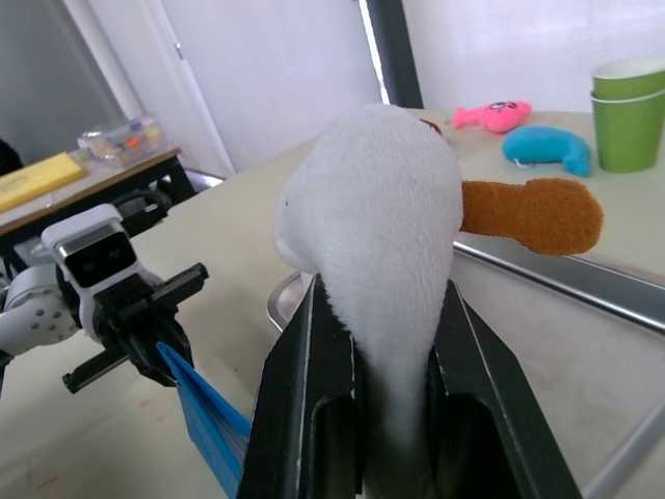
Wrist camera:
**Question:** So how far away from us is the white plush toy at pixel (x=369, y=218) in this picture, in mm? Tell me briefly.
**Answer:** Its depth is about 69 mm.

**Question:** Would point (x=16, y=343) be farther from the viewpoint than point (x=606, y=347)? (Y/N)
**Answer:** Y.

**Question:** In terms of distance to the camera, which is greater: point (x=603, y=370) or point (x=110, y=402)? Tell me briefly.
**Answer:** Point (x=110, y=402) is further away.

**Question:** Estimate the camera's range to point (x=427, y=72). (in mm) Tell me briefly.
**Answer:** Around 902 mm.

**Question:** What's the depth of point (x=608, y=348) in this frame, in mm? Tell me briefly.
**Answer:** Somewhere near 268 mm.

**Question:** what depth is point (x=120, y=342) at
(in mm) Tell me briefly.
**Answer:** 278 mm, roughly.

